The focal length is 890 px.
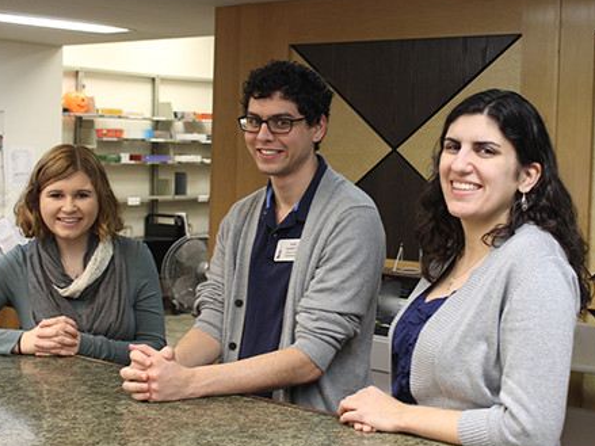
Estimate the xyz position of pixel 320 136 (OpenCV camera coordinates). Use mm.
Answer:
(59, -221, 2258)

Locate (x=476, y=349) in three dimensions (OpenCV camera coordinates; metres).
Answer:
(0.32, 0.23, 1.59)

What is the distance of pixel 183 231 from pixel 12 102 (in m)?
2.58

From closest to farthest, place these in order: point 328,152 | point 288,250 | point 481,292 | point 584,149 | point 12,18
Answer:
1. point 481,292
2. point 288,250
3. point 584,149
4. point 328,152
5. point 12,18

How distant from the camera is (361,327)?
2150 mm

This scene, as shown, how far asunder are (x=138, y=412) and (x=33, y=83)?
605 centimetres

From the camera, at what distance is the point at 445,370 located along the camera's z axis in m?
1.62

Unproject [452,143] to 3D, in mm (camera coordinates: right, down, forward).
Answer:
(310, -161, 1771)

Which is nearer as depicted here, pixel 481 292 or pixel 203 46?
pixel 481 292

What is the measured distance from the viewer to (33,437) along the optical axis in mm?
1656

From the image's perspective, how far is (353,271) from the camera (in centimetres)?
205

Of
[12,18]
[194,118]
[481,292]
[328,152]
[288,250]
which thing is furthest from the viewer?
[194,118]

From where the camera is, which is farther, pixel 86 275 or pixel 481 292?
pixel 86 275

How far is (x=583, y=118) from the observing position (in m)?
3.96

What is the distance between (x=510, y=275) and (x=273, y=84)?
2.81 ft

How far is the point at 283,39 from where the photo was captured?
4957 mm

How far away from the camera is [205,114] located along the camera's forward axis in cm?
1042

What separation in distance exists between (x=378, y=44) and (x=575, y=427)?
2.13 meters

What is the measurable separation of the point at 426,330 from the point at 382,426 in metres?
0.20

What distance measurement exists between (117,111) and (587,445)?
6.67m

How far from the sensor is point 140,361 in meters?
1.86

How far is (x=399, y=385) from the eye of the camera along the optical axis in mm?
1786

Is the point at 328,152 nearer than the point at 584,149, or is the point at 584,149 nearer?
the point at 584,149
